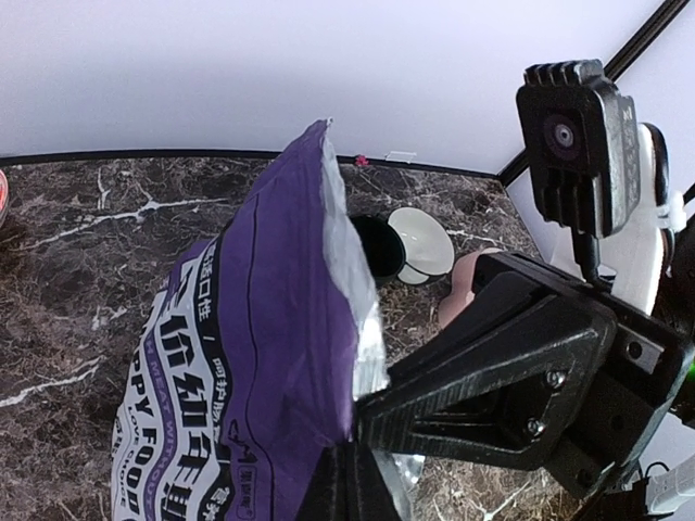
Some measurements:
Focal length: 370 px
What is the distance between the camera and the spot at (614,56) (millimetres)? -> 559 millimetres
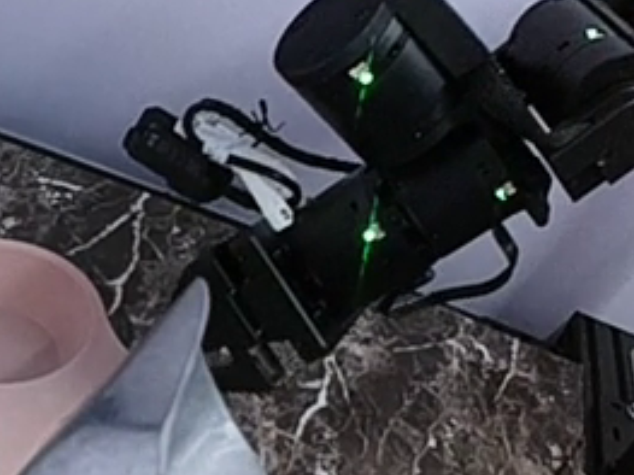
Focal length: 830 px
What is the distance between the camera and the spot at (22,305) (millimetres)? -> 527 millimetres
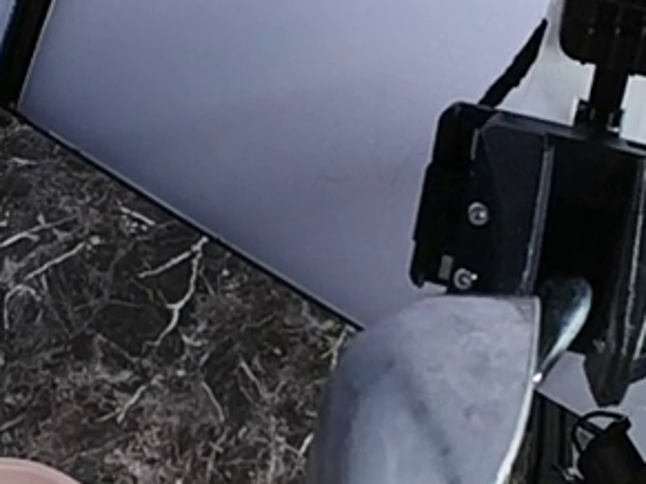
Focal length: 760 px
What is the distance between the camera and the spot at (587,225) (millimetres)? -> 228 millimetres
